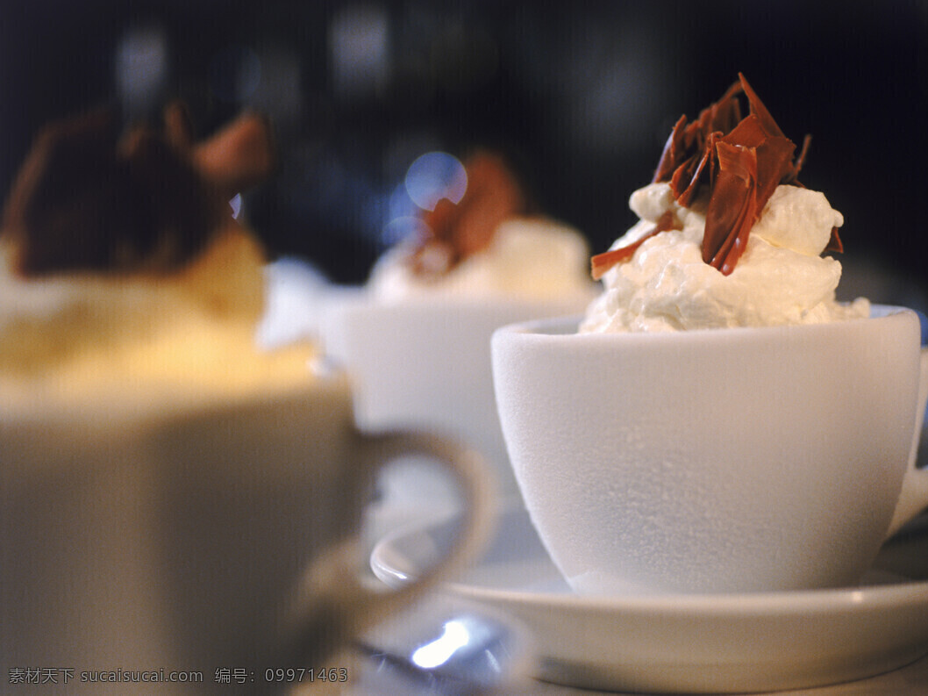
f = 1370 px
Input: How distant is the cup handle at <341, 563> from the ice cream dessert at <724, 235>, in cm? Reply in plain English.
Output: Estimated: 10.8 cm.
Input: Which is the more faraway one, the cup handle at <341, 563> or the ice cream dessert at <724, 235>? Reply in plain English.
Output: The ice cream dessert is deeper.
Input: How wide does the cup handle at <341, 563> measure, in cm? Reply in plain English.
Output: That'd be about 2.1 cm.
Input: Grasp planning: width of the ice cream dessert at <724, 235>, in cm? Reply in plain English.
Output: About 6.3 cm across.
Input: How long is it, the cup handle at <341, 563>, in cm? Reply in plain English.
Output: Roughly 5.0 cm at its longest.
